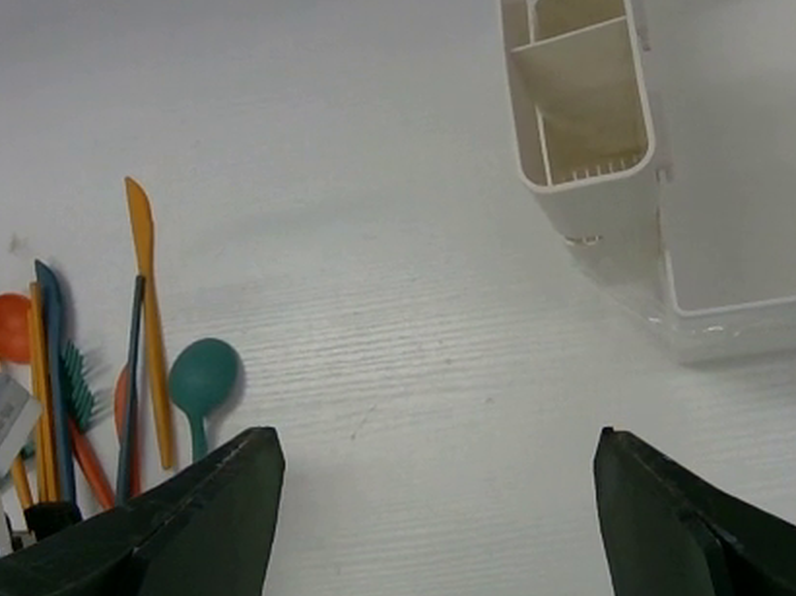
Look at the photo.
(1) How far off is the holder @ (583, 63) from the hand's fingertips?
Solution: 18.6 centimeters
